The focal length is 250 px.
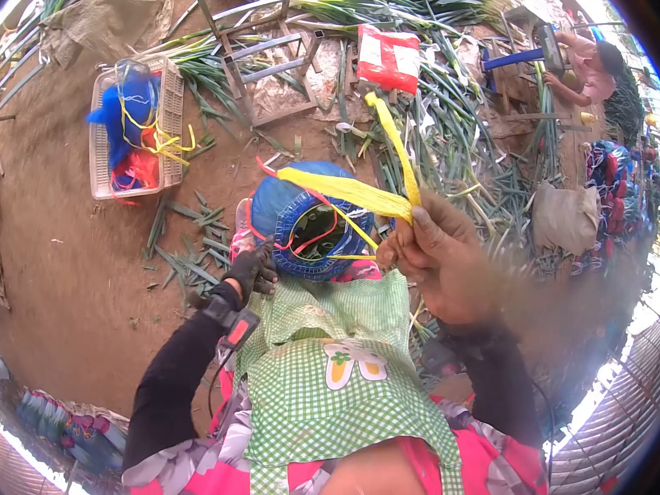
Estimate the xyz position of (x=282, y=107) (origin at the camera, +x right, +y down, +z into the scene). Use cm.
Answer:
(-20.0, -62.7, 100.2)

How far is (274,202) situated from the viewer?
520 mm

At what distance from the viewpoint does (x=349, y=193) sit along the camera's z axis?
0.648ft

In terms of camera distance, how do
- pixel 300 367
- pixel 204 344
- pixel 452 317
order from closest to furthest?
pixel 452 317, pixel 300 367, pixel 204 344

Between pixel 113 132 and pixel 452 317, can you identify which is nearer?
pixel 452 317

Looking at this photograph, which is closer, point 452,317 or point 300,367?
point 452,317

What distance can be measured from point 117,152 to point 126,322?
39.05 inches

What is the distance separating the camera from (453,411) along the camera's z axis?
9.44 inches

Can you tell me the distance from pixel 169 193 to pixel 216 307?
3.164ft

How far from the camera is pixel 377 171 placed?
1178 mm

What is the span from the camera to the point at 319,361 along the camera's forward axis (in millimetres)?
246

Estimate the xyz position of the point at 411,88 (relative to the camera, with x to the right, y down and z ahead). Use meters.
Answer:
(0.353, -0.655, 0.865)

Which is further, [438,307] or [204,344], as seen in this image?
[204,344]

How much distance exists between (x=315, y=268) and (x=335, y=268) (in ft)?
0.179

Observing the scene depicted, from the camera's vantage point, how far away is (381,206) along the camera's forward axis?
18.3 cm

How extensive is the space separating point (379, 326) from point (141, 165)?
1.103 meters

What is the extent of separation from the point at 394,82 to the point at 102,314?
2015 mm

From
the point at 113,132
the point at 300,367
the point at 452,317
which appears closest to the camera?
the point at 452,317

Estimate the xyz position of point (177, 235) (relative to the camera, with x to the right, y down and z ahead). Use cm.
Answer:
(-76.0, -6.2, 110.2)

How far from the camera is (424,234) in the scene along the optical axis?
7.05 inches

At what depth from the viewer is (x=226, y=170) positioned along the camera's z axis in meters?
1.043

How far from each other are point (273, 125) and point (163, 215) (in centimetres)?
68.4

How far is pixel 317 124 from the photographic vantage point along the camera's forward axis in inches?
41.81
